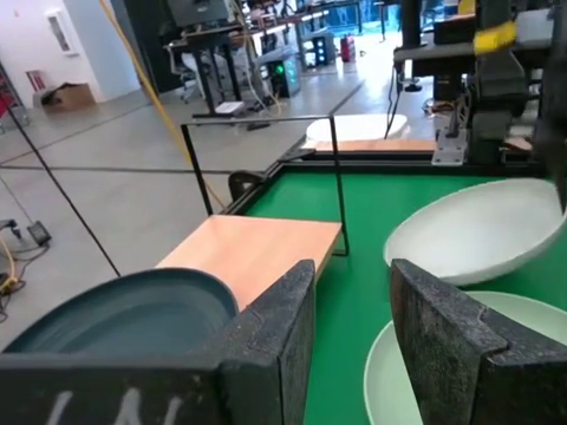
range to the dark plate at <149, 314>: 34.8 centimeters
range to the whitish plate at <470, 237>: 45.6 centimeters
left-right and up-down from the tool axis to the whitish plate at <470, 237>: 16.9 centimeters to the right / 12.4 centimeters down
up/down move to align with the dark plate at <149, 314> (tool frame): 14.8 centimeters down
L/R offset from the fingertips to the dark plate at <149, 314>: 16.7 centimeters to the left
